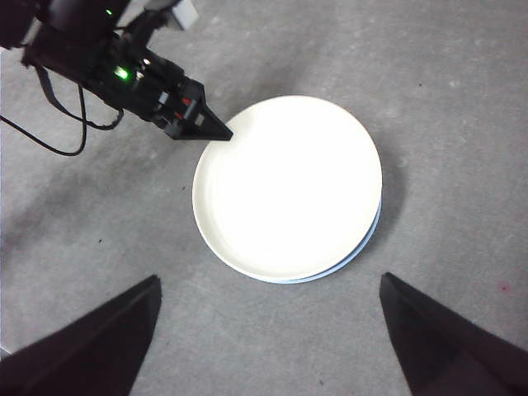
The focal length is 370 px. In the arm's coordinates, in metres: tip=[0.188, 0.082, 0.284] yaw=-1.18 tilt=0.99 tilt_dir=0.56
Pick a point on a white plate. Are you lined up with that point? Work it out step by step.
White plate: at (286, 194)
Going straight down, the gripper lands at: (343, 391)
Error right in the image ≈ -0.038 m
Error up in the image ≈ 0.191 m
Image right, in the arm's axes = (cos(yaw), sin(yaw)) = (cos(-1.18), sin(-1.18)) = (0.381, -0.925)
Image up, in the arm's axes = (-sin(yaw), cos(yaw)) = (0.925, 0.381)
Move = error right * image right + error up * image up = -0.038 * (0.381, -0.925) + 0.191 * (0.925, 0.381) = (0.162, 0.108) m
Target = tip + move = (0.188, 0.082) + (0.162, 0.108) = (0.350, 0.190) m
Length of the move = sqrt(0.162^2 + 0.108^2) = 0.195 m
Lined up (within 0.02 m)? 0.195 >= 0.02, so no
